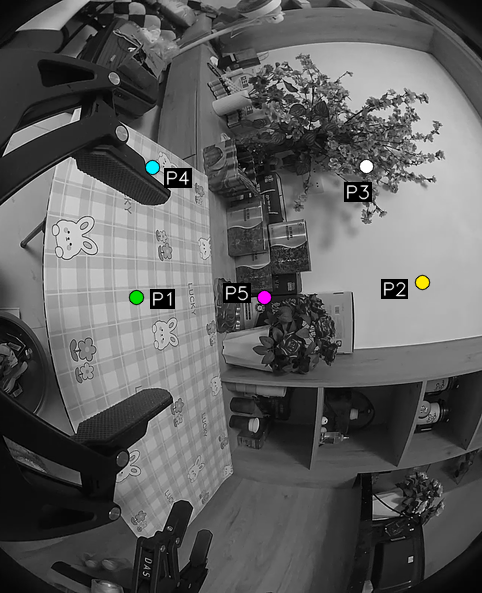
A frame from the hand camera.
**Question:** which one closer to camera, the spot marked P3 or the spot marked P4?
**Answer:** The nearer one is the spot marked P4.

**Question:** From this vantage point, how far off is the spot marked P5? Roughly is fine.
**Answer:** Estimated at 40 in.

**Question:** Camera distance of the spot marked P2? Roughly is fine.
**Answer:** Roughly 32 in.

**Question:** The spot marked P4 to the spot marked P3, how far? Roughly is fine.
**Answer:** 30 in

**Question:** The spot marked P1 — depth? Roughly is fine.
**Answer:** It's 18 in away.

